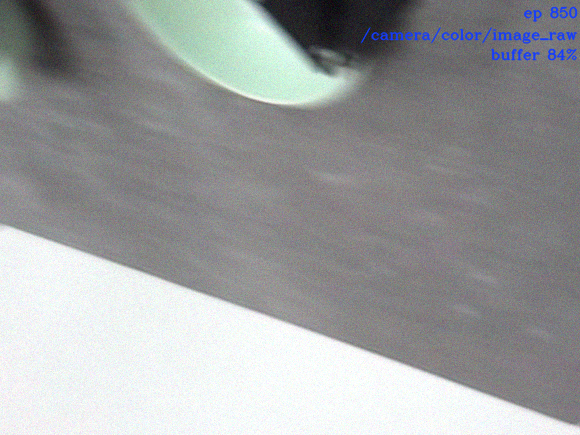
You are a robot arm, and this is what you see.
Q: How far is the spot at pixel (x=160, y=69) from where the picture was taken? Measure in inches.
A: about 20.0 in
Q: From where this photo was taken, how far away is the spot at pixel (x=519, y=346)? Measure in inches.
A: about 24.0 in
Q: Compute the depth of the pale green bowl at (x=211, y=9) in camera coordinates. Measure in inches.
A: about 14.8 in
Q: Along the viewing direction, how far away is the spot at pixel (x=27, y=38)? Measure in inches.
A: about 20.5 in
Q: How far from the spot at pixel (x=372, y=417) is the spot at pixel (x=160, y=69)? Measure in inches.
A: about 18.2 in
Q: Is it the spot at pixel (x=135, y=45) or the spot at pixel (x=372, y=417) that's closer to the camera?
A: the spot at pixel (x=135, y=45)
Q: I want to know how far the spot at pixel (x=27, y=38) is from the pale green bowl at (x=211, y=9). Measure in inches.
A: about 8.3 in
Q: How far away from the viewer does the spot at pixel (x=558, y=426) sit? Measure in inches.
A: about 27.8 in
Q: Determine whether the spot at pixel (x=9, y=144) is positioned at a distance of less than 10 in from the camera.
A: no
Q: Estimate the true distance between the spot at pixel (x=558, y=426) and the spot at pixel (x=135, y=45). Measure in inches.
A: about 22.2 in
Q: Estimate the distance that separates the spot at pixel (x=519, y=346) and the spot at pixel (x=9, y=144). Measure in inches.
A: about 23.1 in
